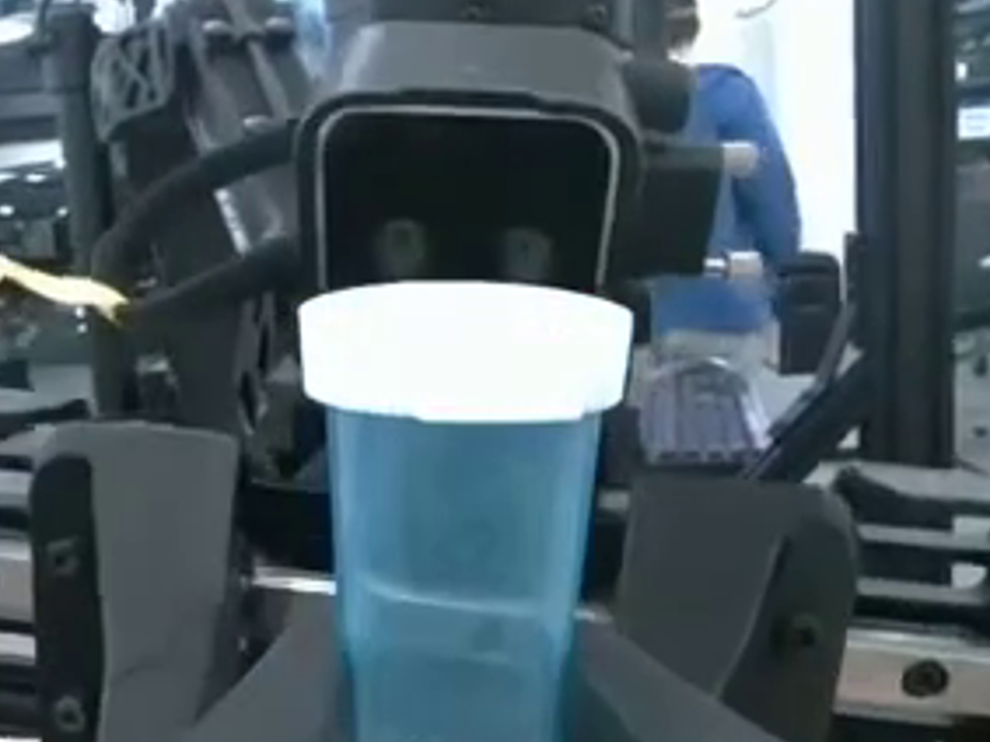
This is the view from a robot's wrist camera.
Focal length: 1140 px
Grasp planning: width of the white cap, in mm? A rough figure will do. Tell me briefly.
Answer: About 11 mm across.
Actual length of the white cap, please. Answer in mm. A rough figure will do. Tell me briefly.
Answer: Around 26 mm long.
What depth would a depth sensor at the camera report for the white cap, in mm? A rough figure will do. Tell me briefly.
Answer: It's 88 mm away.
